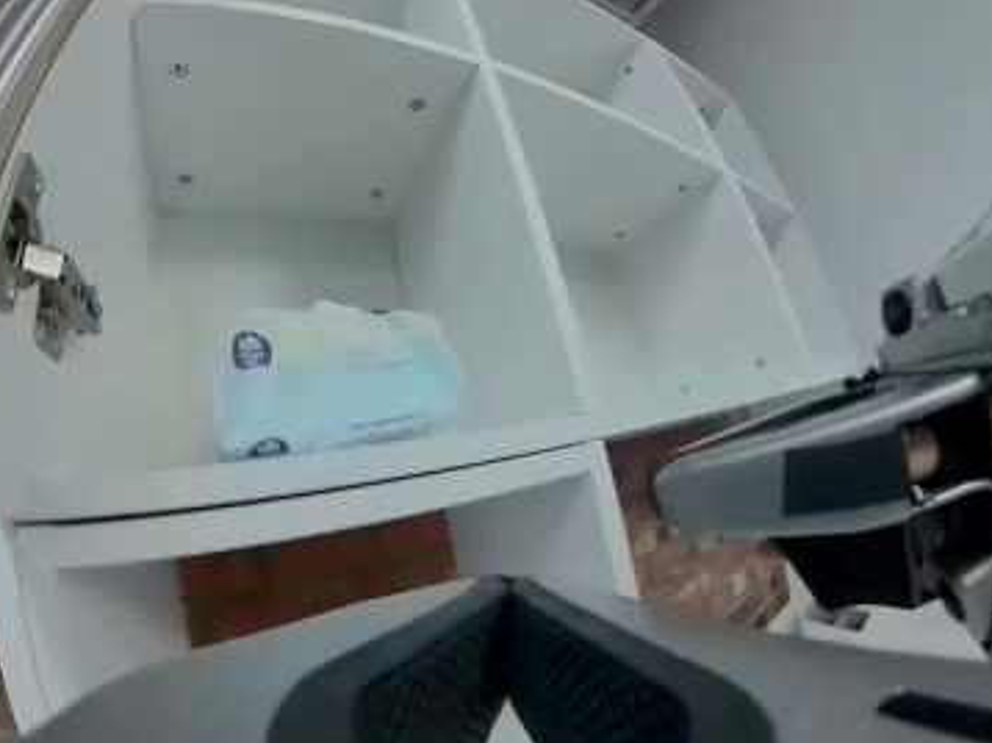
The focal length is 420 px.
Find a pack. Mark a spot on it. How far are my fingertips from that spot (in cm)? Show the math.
Where the fingertips would meet: at (531, 567), depth: about 11.0 cm
Pack: at (331, 381), depth: about 19.7 cm
Forward = object depth - fingertip depth = 19.7 - 11.0 = 8.7 cm
Right of the fingertips: about -9.2 cm
Down from the fingertips: about -5.0 cm
Distance = sqrt(forward^2 + right^2 + down^2) = sqrt(8.7^2 + (-9.2)^2 + (-5.0)^2) = 13.6 cm
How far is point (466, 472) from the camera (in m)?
0.196
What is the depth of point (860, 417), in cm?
9.1
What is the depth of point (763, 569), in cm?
79.1
